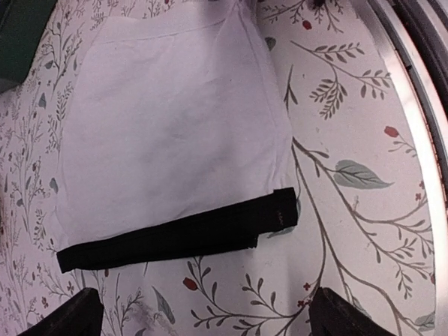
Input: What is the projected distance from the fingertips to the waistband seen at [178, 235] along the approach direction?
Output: roughly 6 cm
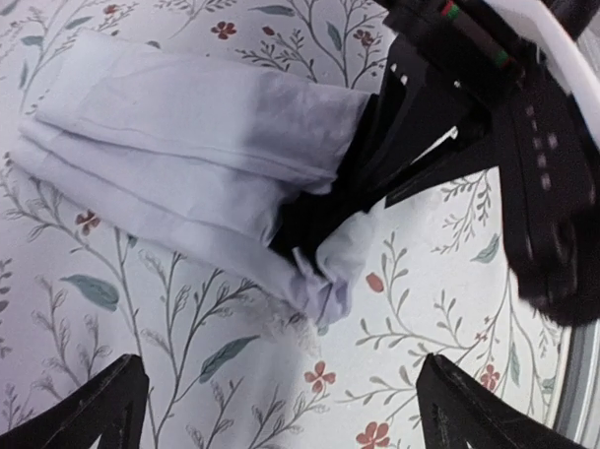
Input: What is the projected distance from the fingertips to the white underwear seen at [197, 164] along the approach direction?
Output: roughly 9 cm
